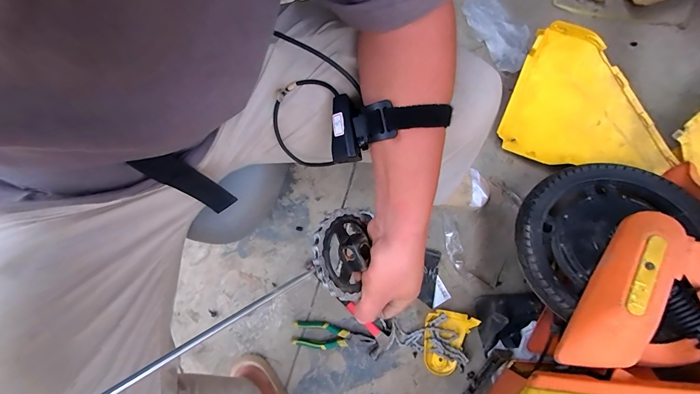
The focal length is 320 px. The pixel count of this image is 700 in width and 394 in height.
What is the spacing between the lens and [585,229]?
68.9 centimetres

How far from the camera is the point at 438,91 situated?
11.35 inches

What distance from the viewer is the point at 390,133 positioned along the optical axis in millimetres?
299

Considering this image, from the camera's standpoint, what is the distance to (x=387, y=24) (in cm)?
26.9

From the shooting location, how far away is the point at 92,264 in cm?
33.9

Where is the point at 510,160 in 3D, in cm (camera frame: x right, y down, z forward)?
(43.8, -10.0, 86.5)

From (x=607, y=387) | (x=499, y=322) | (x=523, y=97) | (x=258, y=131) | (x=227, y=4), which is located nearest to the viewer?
(x=227, y=4)

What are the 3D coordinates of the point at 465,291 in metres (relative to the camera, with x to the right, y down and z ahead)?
(0.304, 0.249, 0.834)

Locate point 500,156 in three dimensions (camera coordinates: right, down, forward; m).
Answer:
(0.415, -0.112, 0.872)

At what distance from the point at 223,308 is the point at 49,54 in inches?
29.09

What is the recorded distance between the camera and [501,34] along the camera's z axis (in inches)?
36.46

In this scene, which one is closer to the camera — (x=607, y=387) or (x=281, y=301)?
(x=607, y=387)

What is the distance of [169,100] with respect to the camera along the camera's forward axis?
0.873 feet

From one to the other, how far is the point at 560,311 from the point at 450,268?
266 mm

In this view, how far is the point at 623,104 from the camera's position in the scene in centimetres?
77.5

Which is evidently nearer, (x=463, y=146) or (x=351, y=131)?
(x=351, y=131)

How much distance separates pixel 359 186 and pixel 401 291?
1.836ft

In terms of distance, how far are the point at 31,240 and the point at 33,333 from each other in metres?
0.091

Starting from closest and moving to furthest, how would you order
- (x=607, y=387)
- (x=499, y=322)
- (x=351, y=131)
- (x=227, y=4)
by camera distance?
(x=227, y=4) < (x=351, y=131) < (x=607, y=387) < (x=499, y=322)

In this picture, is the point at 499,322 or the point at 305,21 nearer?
the point at 305,21

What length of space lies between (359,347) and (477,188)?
493mm

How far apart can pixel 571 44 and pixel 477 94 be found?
618 millimetres

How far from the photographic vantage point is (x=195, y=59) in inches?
10.02
